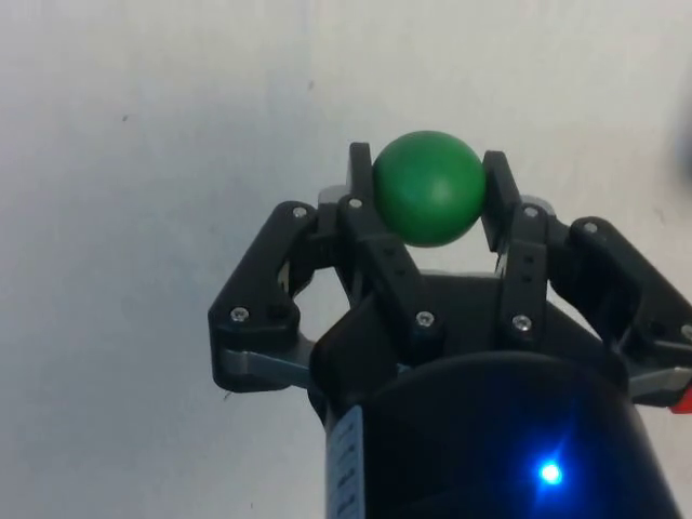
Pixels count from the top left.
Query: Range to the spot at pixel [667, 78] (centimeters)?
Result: 41.1 cm
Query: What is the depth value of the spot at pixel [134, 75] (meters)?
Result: 0.391 m
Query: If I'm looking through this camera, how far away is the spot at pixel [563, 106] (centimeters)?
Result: 41.6 cm
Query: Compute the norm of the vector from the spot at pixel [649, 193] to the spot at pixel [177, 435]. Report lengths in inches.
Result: 15.7 in
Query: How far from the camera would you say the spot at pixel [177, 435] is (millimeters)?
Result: 537 mm
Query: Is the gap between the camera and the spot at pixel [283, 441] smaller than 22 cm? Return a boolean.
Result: False
